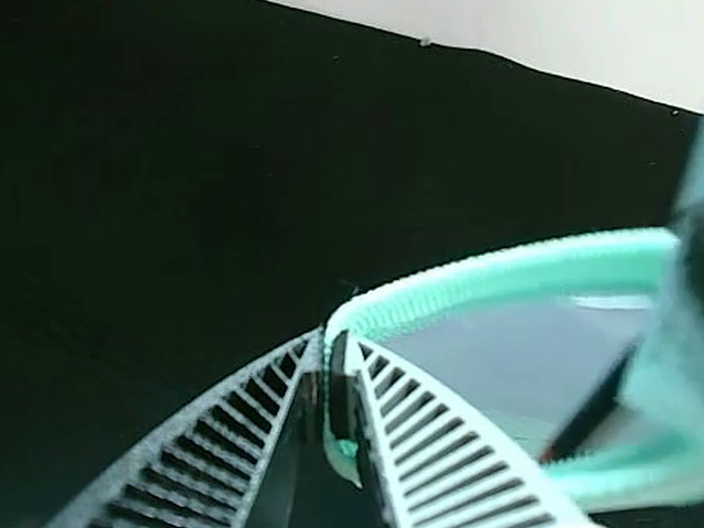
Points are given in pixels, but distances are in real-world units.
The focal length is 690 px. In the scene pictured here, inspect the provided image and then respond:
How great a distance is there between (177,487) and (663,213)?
1.323 ft

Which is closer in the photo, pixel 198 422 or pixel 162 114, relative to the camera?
pixel 198 422

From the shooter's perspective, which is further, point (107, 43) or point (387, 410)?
point (107, 43)

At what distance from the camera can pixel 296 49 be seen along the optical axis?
51.5cm

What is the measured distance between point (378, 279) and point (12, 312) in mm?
206

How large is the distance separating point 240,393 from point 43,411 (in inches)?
11.39

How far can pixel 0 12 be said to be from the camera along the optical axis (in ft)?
1.752

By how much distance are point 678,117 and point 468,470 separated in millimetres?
465

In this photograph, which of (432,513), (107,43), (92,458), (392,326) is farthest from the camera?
(107,43)

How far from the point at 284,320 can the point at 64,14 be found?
12.52 inches

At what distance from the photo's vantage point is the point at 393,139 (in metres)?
0.463

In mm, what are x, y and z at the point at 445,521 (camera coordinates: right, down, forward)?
(12, 33, 89)

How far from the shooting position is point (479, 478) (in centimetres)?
9.6

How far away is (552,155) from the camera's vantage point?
1.492 ft

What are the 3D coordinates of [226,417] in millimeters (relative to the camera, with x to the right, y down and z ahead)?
(-20, 25, 113)

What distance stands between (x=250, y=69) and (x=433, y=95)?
0.133 metres

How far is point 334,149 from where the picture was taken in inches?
18.08

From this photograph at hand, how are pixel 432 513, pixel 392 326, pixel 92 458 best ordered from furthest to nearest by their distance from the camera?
pixel 92 458, pixel 392 326, pixel 432 513

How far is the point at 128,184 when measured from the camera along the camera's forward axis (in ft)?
1.471

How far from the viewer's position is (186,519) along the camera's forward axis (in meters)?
0.091

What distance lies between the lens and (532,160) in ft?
1.486

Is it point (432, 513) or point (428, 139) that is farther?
point (428, 139)

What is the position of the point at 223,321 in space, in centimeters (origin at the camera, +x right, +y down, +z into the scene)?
(-7.2, 3.2, 39.2)
